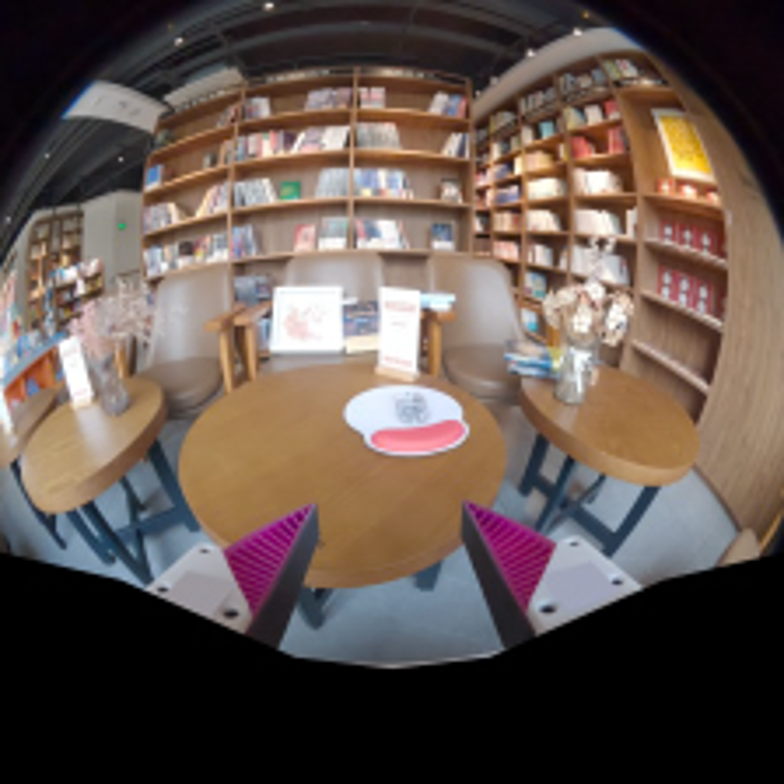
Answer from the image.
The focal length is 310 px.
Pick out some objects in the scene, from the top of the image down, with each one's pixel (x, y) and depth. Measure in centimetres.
book: [288, 190]; 186.5 cm
book: [306, 232]; 207.6 cm
book: [442, 236]; 212.7 cm
brown leather chair: [358, 274]; 128.7 cm
brown leather chair: [484, 302]; 138.4 cm
white table sign: [397, 309]; 70.5 cm
brown leather chair: [197, 309]; 116.8 cm
white framed picture: [306, 320]; 121.5 cm
book: [358, 320]; 124.4 cm
glass vase: [579, 358]; 61.3 cm
round wooden side table: [631, 428]; 55.4 cm
round wooden side table: [274, 446]; 49.7 cm

